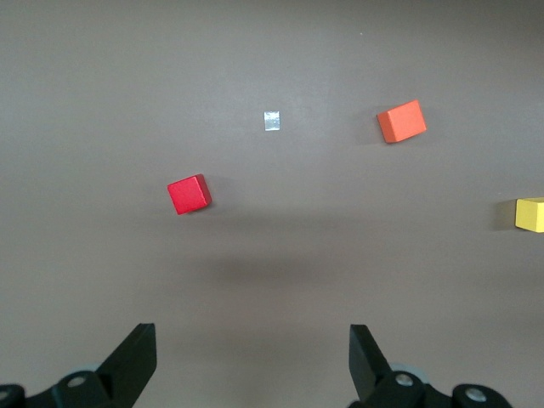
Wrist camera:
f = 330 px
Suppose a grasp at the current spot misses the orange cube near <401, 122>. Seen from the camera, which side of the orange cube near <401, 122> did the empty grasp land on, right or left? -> left
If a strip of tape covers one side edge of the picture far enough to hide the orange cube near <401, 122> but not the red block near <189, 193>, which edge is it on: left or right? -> right
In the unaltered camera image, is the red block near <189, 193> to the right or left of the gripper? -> left
